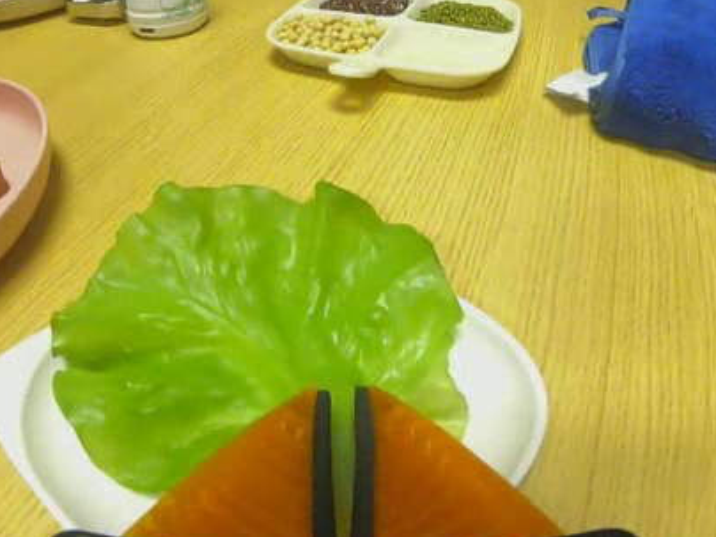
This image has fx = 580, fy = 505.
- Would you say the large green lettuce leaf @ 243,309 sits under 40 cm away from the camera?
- yes
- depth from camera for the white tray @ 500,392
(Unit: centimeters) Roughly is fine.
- about 18 cm
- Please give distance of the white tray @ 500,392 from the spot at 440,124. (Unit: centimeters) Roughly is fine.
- about 19 cm
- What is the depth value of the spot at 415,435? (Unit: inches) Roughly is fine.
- about 5 in
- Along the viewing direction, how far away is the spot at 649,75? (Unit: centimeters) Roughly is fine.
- about 28 cm
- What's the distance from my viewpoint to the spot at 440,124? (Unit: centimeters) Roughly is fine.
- about 31 cm
